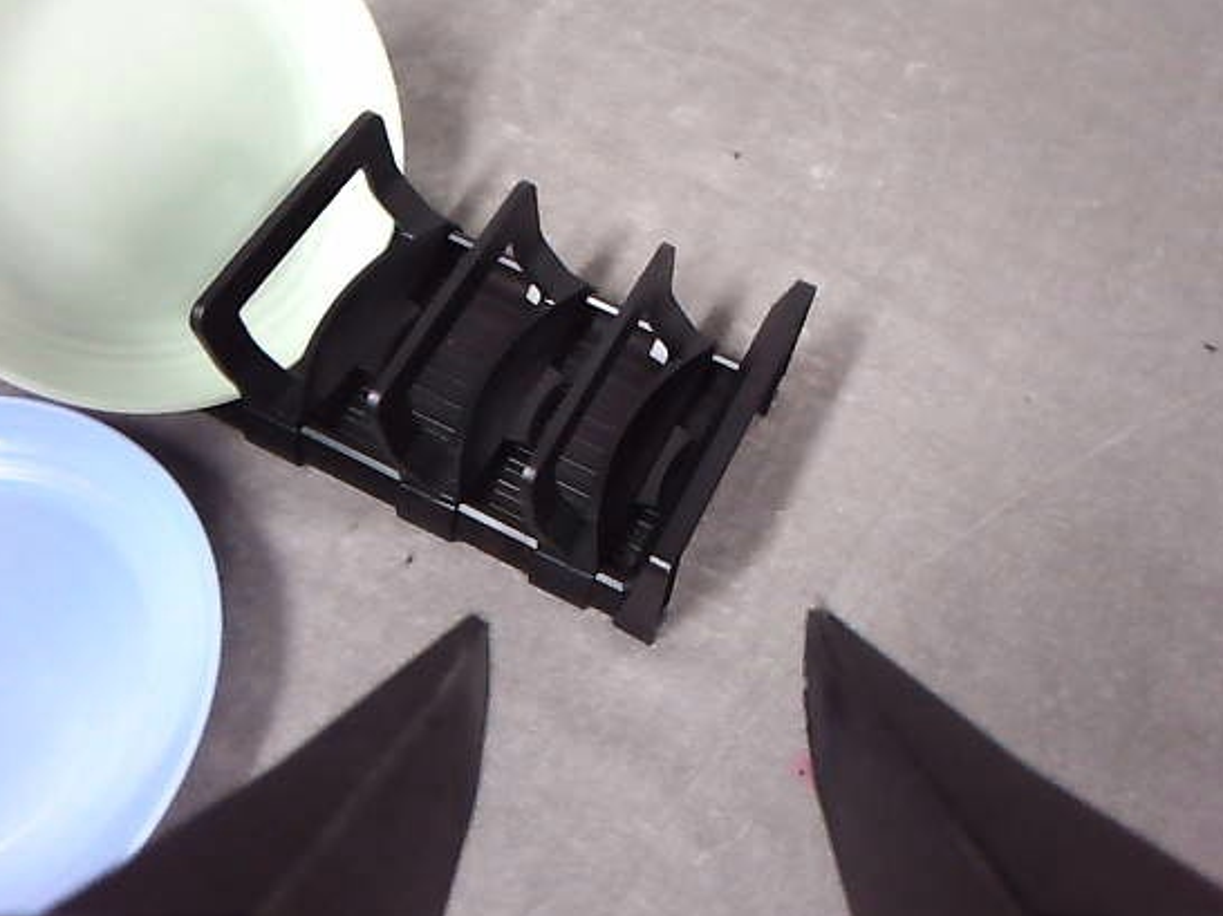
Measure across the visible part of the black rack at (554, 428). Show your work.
True span: about 17.5 cm
Edge pixels: (258, 228), (727, 463)
Apparent span = sqrt((727 - 258)^2 + (463 - 228)^2) = 525 px
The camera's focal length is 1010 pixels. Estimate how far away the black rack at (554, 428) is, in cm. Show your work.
Depth = focal length * true span / apparent span = 1010 * 17.5 / 525 = 33.7 cm
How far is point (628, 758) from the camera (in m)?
0.346
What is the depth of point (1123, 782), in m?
0.353
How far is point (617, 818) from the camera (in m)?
0.337
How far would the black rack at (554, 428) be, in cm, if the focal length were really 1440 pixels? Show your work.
Depth = focal length * true span / apparent span = 1440 * 17.5 / 525 = 48.0 cm
